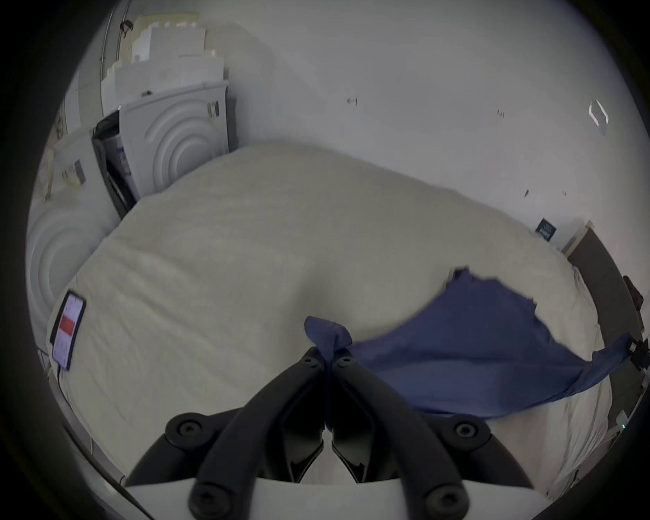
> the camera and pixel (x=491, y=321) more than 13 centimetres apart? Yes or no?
Yes
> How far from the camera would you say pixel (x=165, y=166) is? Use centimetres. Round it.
Approximately 54 centimetres
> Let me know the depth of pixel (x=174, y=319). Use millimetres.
Approximately 241 millimetres
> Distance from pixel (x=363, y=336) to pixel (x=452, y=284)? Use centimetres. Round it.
Approximately 23 centimetres
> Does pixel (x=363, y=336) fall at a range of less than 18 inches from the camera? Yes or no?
Yes
